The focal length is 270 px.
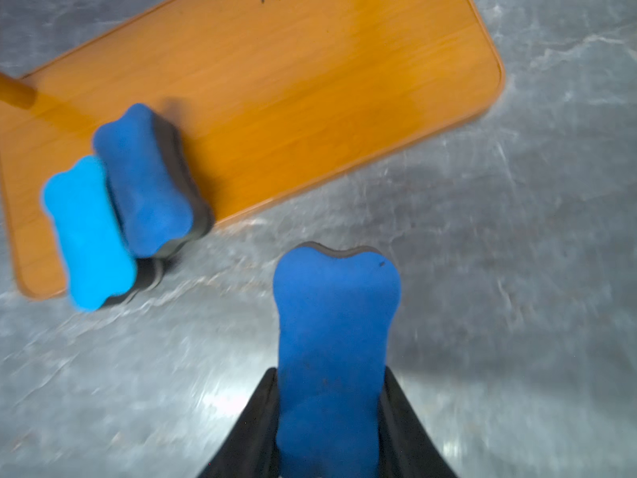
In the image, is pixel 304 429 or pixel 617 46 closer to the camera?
pixel 304 429

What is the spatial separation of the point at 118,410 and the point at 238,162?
15.1 cm

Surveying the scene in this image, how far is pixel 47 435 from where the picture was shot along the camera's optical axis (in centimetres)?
16.6

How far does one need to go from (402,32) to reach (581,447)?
0.213 m

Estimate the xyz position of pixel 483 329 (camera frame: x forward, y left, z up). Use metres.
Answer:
(0.134, -0.083, -0.042)

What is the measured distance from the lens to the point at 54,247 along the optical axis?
166 mm

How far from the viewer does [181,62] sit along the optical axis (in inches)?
6.40

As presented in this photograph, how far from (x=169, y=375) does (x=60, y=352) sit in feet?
0.242

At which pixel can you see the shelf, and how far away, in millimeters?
[271, 104], 152 millimeters

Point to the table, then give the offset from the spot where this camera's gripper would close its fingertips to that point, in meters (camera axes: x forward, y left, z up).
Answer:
[518, 248], offset (0.038, -0.099, 0.044)

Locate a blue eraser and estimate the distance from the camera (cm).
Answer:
(335, 314), 7.9 cm

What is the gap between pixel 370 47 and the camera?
0.146m

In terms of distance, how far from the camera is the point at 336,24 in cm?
15.0

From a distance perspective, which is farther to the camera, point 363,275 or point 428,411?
point 428,411

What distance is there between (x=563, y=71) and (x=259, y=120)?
164mm

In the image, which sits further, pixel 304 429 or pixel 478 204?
pixel 478 204

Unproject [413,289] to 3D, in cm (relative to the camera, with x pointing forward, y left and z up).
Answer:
(14.0, -5.0, -2.4)

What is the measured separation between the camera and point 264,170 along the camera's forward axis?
0.149 m

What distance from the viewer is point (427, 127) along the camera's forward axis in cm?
13.9

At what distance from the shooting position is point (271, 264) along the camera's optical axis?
0.499ft
